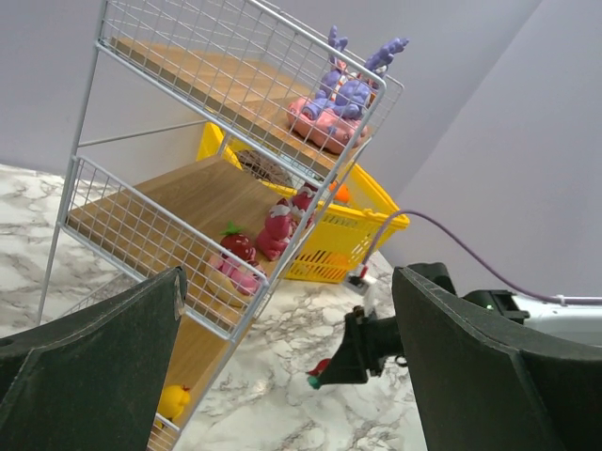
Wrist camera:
The range from the camera to the yellow toy at (174, 398) is 0.44 m.
Compared with the jaws, the yellow toy at (174, 398) is off to the left.
Measured left/right from the fingertips, the strawberry at (235, 241) sits 0.06 m to the left.
